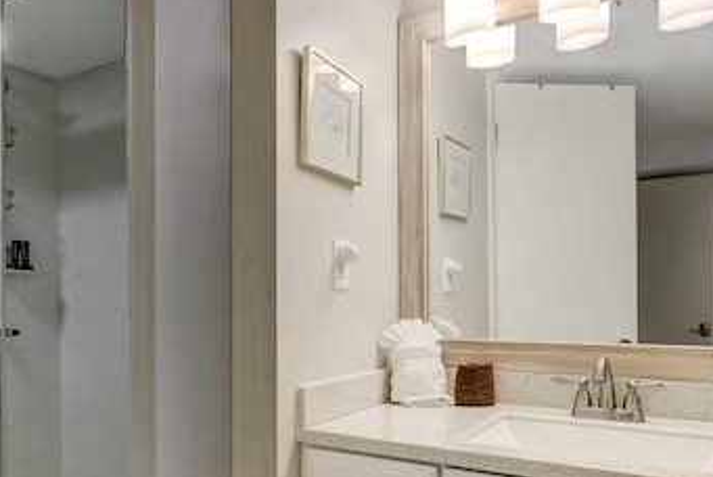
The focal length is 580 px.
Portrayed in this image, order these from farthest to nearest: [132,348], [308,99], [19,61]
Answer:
[19,61]
[308,99]
[132,348]

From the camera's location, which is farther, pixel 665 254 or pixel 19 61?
pixel 19 61

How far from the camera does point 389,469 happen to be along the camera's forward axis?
1.19 m

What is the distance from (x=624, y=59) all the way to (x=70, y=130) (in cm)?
210

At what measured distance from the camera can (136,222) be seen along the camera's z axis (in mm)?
1166

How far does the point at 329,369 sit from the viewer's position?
1.45m

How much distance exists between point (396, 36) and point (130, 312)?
48.4 inches

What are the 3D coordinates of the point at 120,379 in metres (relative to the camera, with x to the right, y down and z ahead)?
(-0.99, 0.59, 2.25)

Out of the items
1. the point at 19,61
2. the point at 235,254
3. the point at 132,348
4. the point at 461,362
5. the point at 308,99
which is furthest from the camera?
the point at 19,61

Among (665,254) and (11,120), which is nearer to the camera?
(665,254)

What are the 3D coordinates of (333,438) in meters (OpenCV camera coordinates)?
(-0.06, 0.45, 1.26)

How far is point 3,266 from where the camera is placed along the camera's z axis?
160 cm

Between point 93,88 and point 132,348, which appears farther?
point 93,88

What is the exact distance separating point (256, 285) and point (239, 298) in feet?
0.05

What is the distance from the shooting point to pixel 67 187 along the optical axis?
7.99 feet

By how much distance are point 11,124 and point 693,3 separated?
2.06 metres

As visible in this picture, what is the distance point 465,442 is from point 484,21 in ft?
3.87

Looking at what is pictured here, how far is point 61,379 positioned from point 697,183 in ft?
7.97

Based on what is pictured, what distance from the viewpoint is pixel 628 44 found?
67.3 inches

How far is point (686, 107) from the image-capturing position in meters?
1.67

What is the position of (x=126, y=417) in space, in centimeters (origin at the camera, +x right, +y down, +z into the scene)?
(-95, 73, 220)

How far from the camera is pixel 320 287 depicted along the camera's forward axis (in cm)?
144

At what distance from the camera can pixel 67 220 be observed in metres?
2.42
